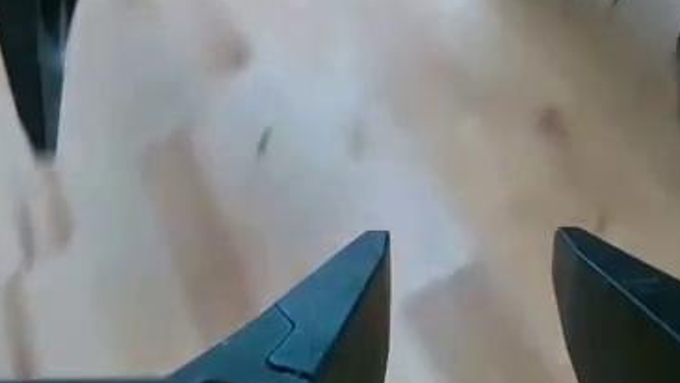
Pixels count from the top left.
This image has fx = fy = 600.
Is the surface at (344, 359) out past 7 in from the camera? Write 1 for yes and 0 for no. 0
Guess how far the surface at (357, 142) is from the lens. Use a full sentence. In this image, the depth of the surface at (357, 142) is roughly 0.322 m.
